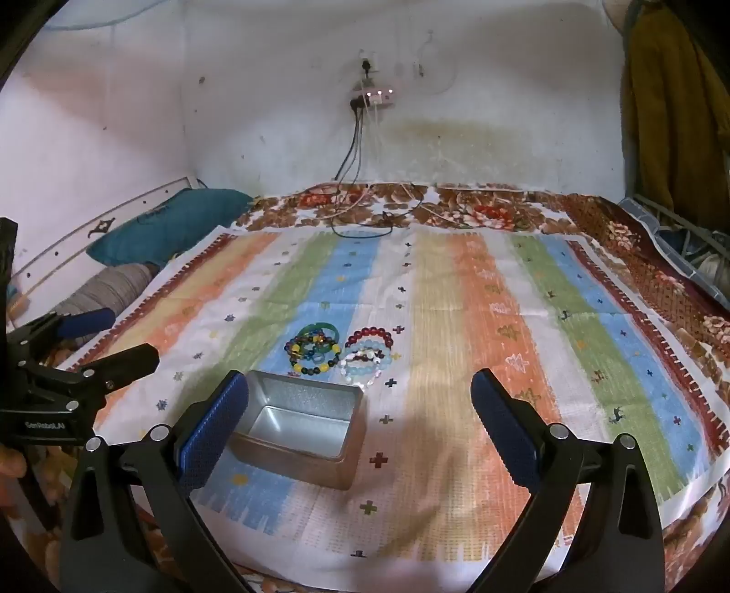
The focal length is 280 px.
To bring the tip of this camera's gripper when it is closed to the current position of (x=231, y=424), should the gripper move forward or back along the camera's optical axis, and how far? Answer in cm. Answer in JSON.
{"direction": "back", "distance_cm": 4.0}

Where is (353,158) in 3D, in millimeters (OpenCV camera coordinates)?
(-43, -565, 1044)

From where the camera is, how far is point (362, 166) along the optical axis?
3.467ft

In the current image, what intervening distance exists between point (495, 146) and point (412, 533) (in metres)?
1.179

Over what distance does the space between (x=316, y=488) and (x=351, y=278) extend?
1.463 ft

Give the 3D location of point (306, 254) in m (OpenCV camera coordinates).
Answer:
(-0.156, -0.118, 0.739)

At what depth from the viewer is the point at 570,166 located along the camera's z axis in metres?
0.841

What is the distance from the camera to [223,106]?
3.217 ft

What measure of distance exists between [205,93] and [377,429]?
5.094ft

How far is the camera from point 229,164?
1.134 meters

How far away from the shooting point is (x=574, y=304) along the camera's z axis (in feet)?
1.546

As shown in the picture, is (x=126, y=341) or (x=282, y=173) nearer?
(x=126, y=341)

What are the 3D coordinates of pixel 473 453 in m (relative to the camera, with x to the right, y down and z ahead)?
(0.121, 0.172, 0.260)

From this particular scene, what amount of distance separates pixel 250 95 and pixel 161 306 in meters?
1.005

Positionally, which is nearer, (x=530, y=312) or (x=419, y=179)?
(x=530, y=312)

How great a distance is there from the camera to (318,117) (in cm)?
96.7

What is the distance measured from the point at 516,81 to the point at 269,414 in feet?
4.232

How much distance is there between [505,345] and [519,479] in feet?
1.255

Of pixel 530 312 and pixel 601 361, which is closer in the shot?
pixel 601 361

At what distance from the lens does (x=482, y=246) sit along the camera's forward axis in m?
0.713

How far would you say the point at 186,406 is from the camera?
325 mm

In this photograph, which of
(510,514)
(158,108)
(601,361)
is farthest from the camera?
(158,108)

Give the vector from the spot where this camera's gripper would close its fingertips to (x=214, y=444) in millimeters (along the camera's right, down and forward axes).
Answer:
(-52, 13, -53)

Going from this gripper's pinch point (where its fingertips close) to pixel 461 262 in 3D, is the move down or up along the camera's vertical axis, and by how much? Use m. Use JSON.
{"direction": "up", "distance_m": 0.123}

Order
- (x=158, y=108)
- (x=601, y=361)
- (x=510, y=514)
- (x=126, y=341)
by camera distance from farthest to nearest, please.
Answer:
(x=158, y=108), (x=126, y=341), (x=601, y=361), (x=510, y=514)

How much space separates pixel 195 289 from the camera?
0.629m

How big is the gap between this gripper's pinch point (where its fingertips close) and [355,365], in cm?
27.5
